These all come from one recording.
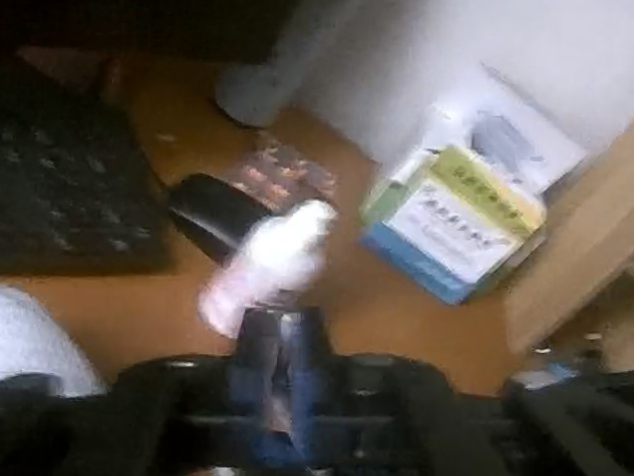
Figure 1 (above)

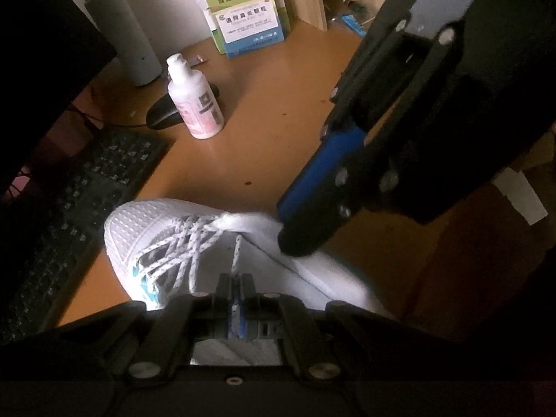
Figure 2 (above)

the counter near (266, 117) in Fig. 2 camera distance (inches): 13.9
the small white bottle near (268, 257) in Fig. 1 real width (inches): 1.8
